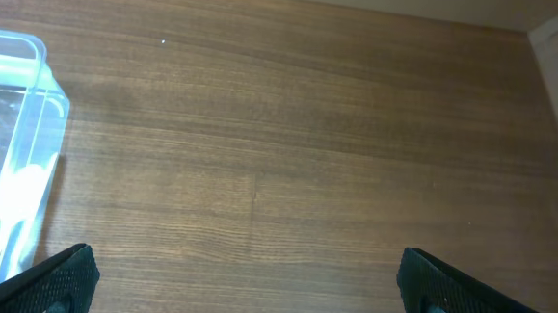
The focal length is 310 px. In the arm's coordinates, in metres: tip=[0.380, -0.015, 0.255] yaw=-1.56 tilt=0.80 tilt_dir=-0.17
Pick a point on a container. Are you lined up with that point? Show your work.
Container: at (4, 99)
Where the gripper would land if lowered straight down: (202, 262)
Error right in the picture ~ -0.241 m
Error up in the picture ~ 0.178 m
Picture right, in the arm's axes = (cos(yaw), sin(yaw)) = (cos(-1.56), sin(-1.56)) = (0.011, -1.000)
Picture up, in the arm's axes = (-sin(yaw), cos(yaw)) = (1.000, 0.011)
Move = error right * picture right + error up * picture up = -0.241 * (0.011, -1.000) + 0.178 * (1.000, 0.011) = (0.175, 0.243) m
Goal = tip + move = (0.380, -0.015) + (0.175, 0.243) = (0.555, 0.228) m
Length of the move = sqrt(0.175**2 + 0.243**2) = 0.299 m
Lined up (within 0.02 m)? 0.299 >= 0.02, so no
